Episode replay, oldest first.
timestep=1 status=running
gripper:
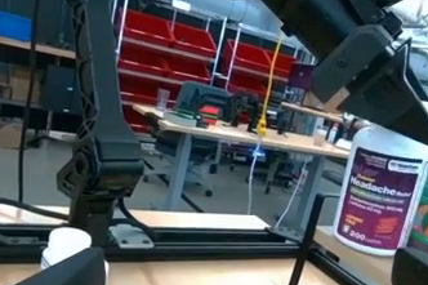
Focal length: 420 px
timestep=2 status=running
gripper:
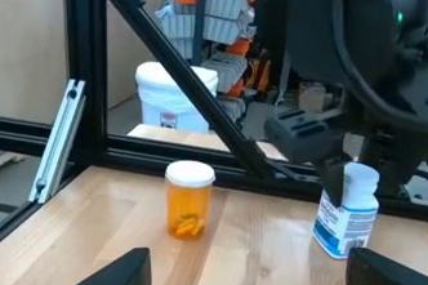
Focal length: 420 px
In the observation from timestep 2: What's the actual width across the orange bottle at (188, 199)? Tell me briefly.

Just about 4.0 centimetres.

